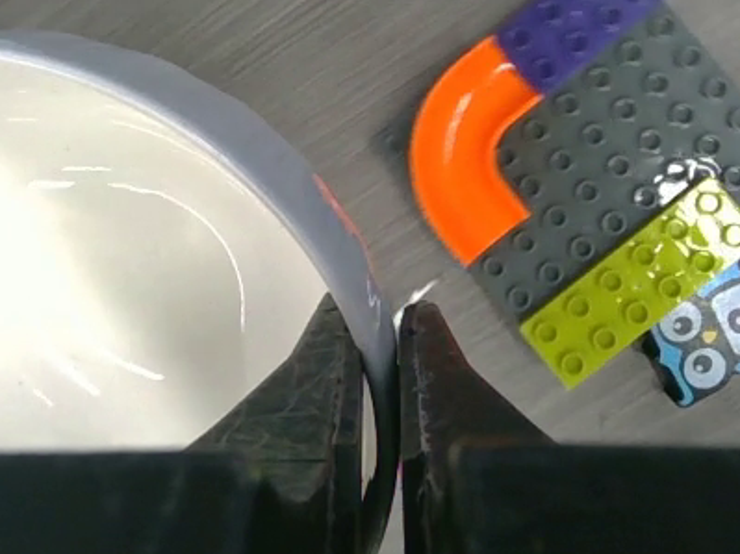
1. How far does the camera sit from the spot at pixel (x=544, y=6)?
303 mm
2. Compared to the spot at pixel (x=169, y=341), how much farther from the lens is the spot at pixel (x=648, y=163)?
139 mm
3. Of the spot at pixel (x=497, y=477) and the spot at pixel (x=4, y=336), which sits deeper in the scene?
The spot at pixel (x=4, y=336)
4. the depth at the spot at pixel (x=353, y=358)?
111 mm
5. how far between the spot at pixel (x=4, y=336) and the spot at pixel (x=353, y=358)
96 mm
